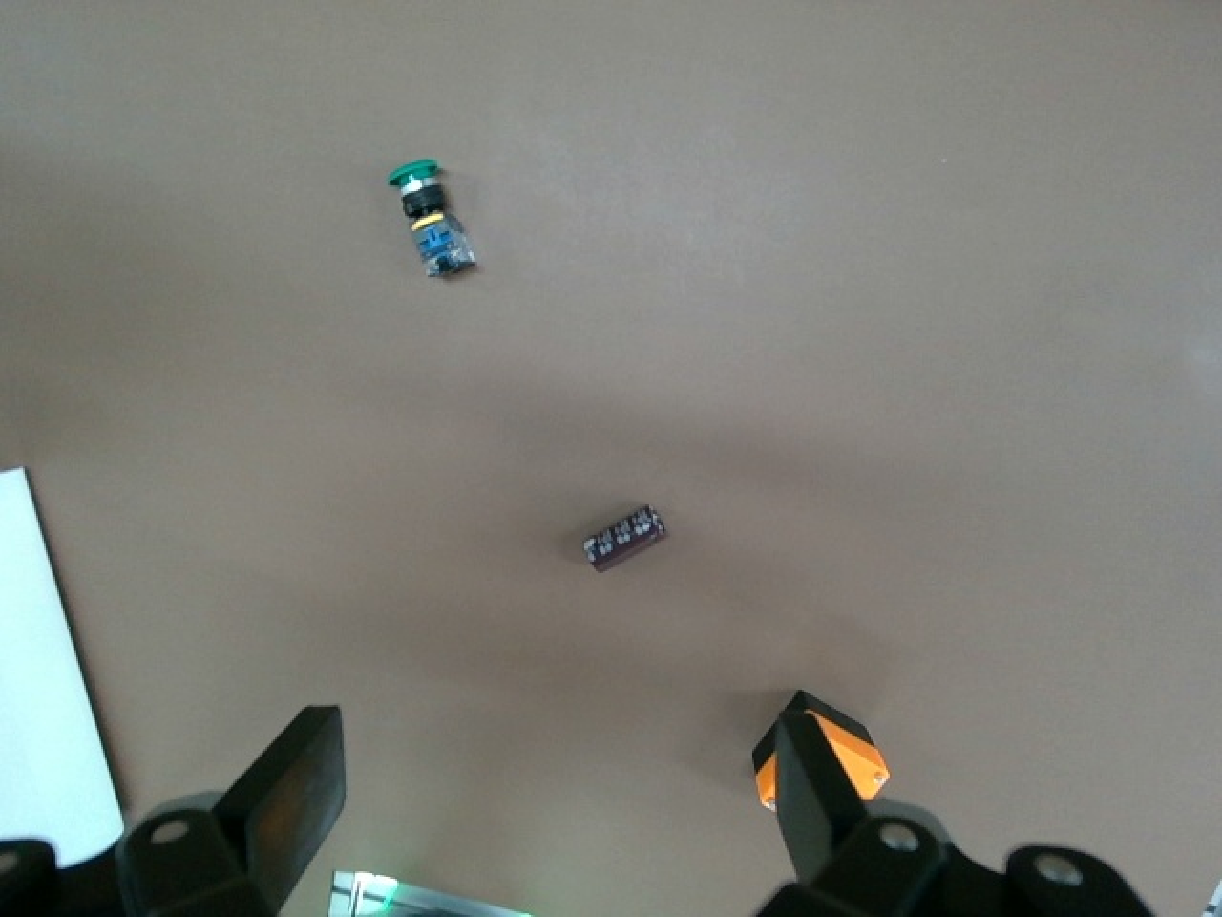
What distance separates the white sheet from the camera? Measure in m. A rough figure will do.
0.62 metres
